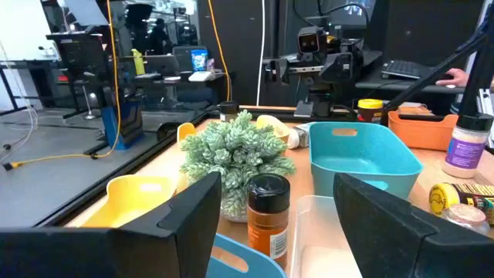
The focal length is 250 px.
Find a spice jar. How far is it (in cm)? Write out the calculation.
Pixel: (268, 188)
Endpoints: (248, 220), (287, 220)
Span in the image = 287 - 248 = 39 px
Real span ≈ 4.0 cm
Distance from the camera = focal length · real span / span in the image = 250 · 4.0 / 39 = 25.6 cm
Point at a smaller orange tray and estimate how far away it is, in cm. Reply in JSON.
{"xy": [422, 134], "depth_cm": 55.2}
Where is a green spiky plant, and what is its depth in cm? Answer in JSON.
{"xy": [237, 149], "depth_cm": 30.8}
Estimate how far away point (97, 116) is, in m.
3.783
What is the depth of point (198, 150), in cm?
31.5
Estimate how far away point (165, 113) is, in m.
3.823
